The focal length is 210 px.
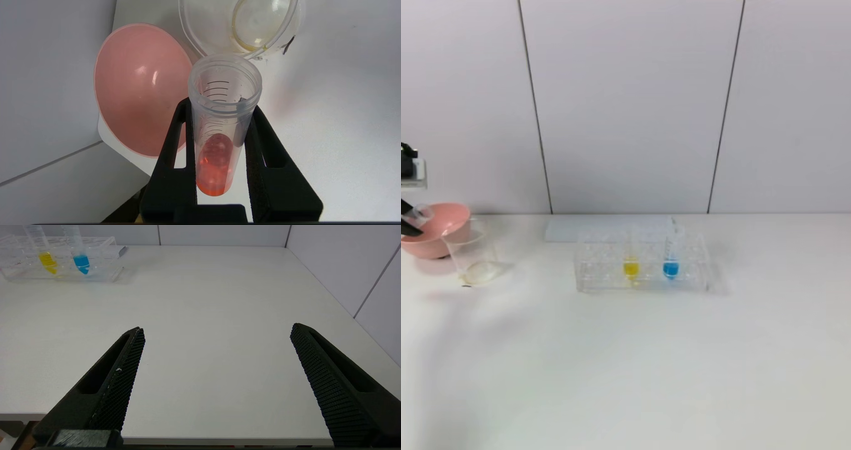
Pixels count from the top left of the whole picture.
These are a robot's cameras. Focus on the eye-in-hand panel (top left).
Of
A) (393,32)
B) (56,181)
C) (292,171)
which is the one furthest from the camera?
(56,181)

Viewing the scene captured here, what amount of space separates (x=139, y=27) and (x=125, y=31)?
0.072ft

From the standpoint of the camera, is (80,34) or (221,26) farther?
(80,34)

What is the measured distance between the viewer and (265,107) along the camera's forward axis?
249 mm

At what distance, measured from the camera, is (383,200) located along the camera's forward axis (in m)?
0.22

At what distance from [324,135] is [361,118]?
0.04 metres

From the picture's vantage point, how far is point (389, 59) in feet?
0.61

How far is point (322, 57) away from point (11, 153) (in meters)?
0.40

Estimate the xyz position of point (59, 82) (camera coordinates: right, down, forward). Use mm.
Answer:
(-197, -42, 287)

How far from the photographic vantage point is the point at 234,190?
0.979ft

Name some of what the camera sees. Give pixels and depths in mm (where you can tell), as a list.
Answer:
- tube [222,126]: 100 mm
- beaker [254,26]

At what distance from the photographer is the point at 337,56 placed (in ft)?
0.67

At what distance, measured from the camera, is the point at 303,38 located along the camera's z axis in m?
0.21

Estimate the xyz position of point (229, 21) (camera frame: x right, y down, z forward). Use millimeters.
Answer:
(34, -105, 239)

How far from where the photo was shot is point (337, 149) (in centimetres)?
22.4

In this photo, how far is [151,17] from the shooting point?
0.28 m

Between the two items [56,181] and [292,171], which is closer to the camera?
[292,171]

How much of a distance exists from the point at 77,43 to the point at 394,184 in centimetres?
41.0
